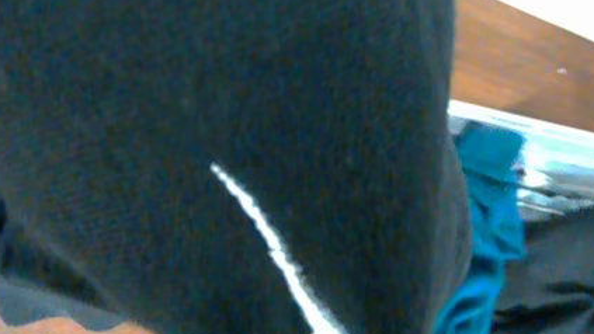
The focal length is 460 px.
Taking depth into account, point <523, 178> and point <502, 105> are 0.097 meters apart.
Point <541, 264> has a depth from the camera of 0.344 meters.
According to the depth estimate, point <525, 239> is 0.346 meters from the camera.
